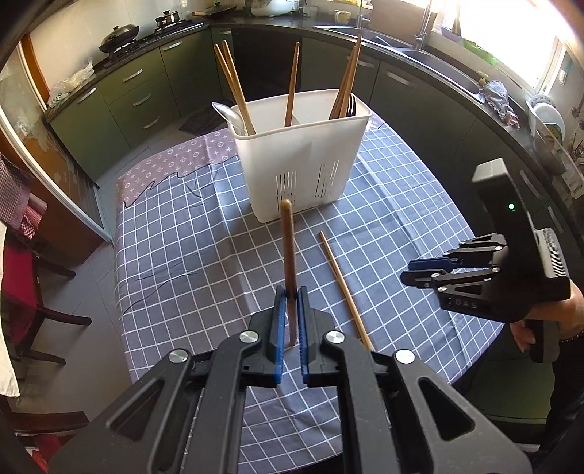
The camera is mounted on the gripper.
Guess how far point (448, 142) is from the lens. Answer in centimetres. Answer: 61.9
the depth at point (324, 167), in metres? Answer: 0.249
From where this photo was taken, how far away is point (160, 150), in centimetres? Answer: 142.0
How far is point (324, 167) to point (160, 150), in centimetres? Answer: 167.1
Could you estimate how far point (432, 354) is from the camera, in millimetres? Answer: 234
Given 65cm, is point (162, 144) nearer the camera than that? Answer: no
